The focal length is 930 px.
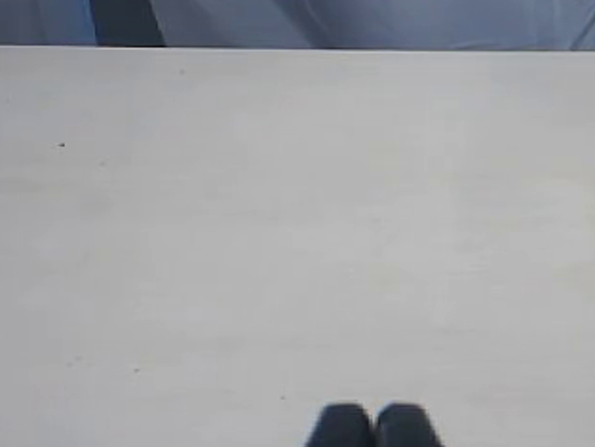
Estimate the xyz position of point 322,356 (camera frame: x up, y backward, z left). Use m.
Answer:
(-0.059, -0.412, -0.011)

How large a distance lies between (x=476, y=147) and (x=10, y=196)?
0.27 meters

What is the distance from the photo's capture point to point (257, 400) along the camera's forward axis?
392 millimetres

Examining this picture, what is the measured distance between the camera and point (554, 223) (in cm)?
49.0

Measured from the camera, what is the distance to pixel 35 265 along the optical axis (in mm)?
487

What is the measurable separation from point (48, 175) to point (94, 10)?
54.5 centimetres

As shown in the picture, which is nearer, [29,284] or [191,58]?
[29,284]

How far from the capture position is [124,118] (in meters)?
0.62

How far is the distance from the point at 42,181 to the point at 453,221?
24.1 centimetres

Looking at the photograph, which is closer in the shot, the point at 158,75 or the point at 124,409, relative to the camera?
the point at 124,409

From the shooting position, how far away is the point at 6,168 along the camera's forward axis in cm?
57.6

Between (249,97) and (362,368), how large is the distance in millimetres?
284

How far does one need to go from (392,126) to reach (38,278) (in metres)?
0.24

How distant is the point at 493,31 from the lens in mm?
868

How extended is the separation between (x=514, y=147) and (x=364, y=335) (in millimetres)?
199

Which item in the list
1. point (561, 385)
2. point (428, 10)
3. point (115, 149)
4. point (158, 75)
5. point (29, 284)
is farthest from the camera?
point (428, 10)

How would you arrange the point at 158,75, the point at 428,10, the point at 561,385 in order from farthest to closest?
the point at 428,10, the point at 158,75, the point at 561,385

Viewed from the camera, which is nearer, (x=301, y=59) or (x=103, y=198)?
(x=103, y=198)

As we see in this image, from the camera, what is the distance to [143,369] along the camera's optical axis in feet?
1.35

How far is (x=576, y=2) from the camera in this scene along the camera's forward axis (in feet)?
2.75

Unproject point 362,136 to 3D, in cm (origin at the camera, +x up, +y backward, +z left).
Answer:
(5.5, -58.8, -4.1)

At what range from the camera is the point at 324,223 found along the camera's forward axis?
50.4cm

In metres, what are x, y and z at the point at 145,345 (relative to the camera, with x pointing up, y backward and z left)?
(-0.055, -0.428, 0.068)
